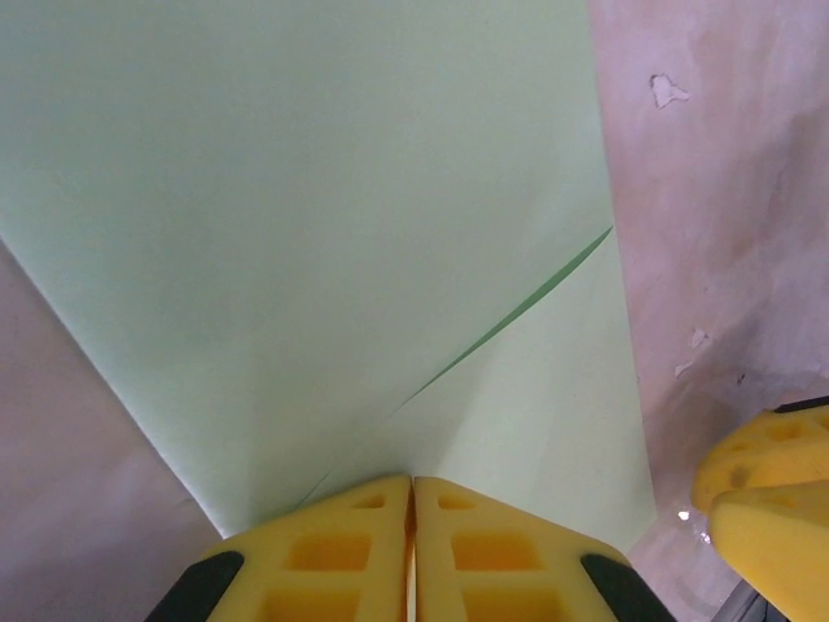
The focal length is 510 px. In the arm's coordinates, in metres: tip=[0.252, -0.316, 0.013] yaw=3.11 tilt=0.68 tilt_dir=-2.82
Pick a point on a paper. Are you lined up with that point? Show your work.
Paper: pixel (275, 206)
Where the gripper would land, going straight down: (407, 499)
Error right in the picture ~ -0.023 m
Error up in the picture ~ 0.053 m
Picture right, in the arm's axes = (cos(yaw), sin(yaw)) = (cos(3.11), sin(3.11)) = (-1.000, 0.032)
Picture up, in the arm's axes = (-sin(yaw), cos(yaw)) = (-0.032, -1.000)
Move = error right * picture right + error up * picture up = -0.023 * (-1.000, 0.032) + 0.053 * (-0.032, -1.000) = (0.021, -0.054) m
Goal = tip + move = (0.252, -0.316) + (0.021, -0.054) = (0.273, -0.370) m
Length of the move = sqrt(0.021**2 + (-0.054)**2) = 0.058 m
Lined up (within 0.02 m)? 0.058 >= 0.02, so no
